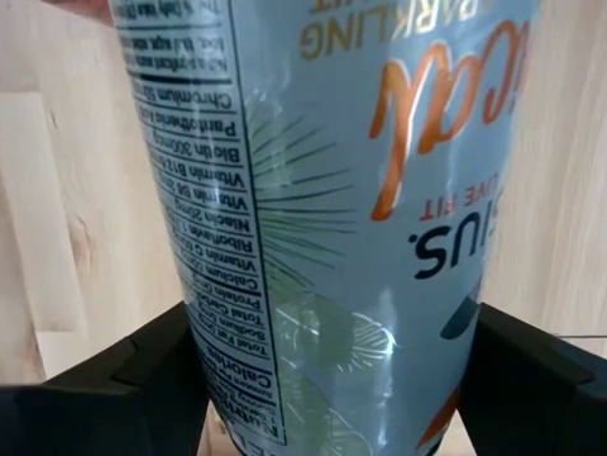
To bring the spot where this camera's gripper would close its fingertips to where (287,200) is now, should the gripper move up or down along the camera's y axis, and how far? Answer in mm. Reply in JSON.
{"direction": "up", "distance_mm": 22}

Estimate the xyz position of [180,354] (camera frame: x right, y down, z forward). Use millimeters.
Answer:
(-22, 23, 73)

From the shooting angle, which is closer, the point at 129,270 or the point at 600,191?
the point at 600,191

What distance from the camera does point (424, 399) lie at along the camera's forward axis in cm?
7.1

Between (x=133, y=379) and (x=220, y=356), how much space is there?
0.048 ft

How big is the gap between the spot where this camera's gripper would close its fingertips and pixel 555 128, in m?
0.215

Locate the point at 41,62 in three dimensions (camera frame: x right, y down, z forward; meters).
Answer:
(-0.176, -0.110, 0.270)

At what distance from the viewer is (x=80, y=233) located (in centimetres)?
30.7

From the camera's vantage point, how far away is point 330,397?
6.7 centimetres

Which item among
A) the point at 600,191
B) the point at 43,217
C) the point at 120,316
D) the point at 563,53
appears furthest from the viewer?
the point at 120,316

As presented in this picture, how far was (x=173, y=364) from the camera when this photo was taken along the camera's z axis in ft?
0.230

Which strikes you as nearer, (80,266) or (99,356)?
(99,356)

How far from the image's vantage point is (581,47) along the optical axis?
0.236 metres

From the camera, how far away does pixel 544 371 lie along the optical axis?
65 mm

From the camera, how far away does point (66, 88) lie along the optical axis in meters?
0.275

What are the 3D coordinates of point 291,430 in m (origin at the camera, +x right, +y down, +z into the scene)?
(-0.002, 0.034, 0.070)

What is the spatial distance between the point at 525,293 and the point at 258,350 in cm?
27.1

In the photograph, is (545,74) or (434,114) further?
(545,74)

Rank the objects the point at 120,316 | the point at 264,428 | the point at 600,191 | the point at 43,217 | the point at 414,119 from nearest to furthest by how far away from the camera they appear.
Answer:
the point at 414,119 → the point at 264,428 → the point at 600,191 → the point at 43,217 → the point at 120,316

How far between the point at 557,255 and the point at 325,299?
0.272 m

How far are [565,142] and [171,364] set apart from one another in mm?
268

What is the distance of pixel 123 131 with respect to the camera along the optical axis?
0.285 metres

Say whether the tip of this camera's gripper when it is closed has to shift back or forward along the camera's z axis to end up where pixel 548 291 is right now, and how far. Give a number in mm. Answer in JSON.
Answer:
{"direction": "forward", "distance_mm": 174}

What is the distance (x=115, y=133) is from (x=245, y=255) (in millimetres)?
268

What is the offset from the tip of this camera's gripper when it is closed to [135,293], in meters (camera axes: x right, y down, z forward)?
(-0.141, 0.033, 0.214)

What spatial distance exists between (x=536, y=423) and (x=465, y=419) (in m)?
0.025

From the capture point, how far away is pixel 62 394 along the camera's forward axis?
43mm
